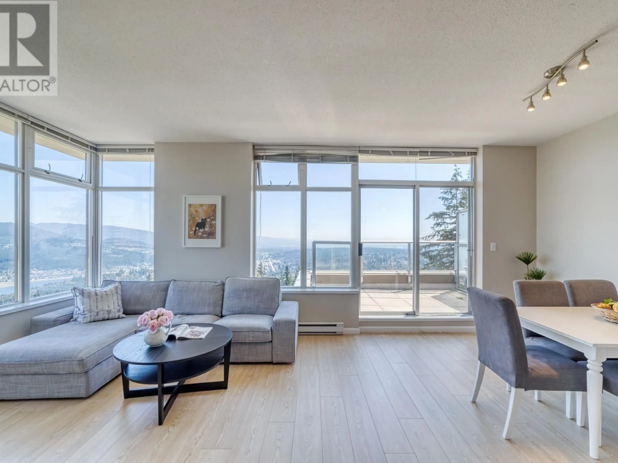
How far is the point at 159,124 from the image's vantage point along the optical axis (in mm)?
3347

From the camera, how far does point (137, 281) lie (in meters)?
3.86

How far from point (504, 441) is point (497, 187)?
3.22 meters

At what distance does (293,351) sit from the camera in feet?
9.89

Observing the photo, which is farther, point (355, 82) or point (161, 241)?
point (161, 241)

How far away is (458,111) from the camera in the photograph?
9.14 ft

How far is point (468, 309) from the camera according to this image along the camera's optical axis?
4003 millimetres

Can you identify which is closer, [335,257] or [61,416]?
[61,416]

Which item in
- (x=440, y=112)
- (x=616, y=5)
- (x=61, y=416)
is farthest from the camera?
(x=440, y=112)

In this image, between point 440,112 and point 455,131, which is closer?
point 440,112

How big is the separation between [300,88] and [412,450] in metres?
2.84

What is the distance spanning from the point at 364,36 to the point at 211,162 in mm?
2799

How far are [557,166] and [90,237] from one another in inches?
255

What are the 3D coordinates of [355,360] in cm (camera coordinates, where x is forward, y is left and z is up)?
(303, -52, -144)

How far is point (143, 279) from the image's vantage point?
4.21 m

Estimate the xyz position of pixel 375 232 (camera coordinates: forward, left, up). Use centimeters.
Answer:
(411, -102, -2)

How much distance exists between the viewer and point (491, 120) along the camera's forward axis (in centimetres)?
298

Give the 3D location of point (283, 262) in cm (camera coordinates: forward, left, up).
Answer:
(413, 37, -46)

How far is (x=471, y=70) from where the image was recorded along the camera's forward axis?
6.77 ft

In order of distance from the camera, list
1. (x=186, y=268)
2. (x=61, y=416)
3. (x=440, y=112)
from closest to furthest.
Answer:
1. (x=61, y=416)
2. (x=440, y=112)
3. (x=186, y=268)

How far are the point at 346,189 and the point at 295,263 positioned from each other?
1.34m

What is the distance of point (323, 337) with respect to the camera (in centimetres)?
380

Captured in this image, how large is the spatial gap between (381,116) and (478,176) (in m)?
2.03
